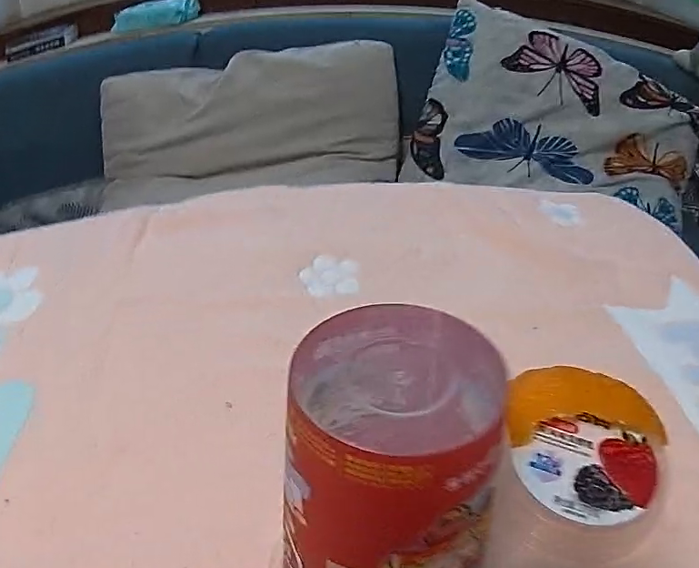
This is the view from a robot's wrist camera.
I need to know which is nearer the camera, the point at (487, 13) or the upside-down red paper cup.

The upside-down red paper cup.

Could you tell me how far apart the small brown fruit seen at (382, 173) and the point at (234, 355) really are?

Not found.

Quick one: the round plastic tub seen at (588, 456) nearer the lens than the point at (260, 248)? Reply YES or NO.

YES.

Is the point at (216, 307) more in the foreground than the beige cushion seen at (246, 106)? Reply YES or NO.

YES.

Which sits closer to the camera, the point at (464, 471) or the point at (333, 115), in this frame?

The point at (464, 471).

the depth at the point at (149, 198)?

Approximately 40.4 inches.

